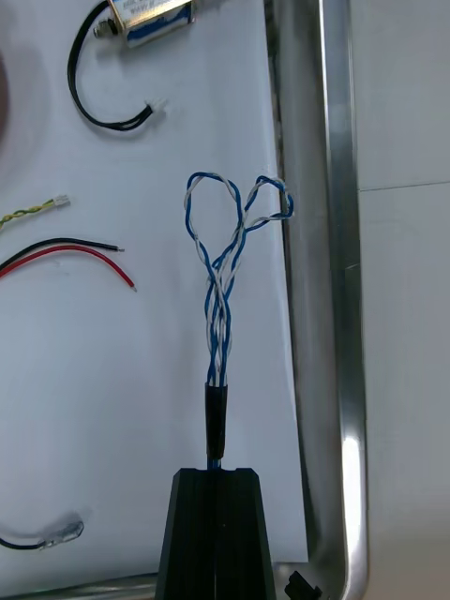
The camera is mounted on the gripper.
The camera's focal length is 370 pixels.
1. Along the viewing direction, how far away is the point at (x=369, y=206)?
16.6 cm
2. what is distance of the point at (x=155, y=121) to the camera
15.1 cm
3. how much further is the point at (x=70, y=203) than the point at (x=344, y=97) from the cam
2.3 cm
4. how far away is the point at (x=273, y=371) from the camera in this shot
17.1 cm
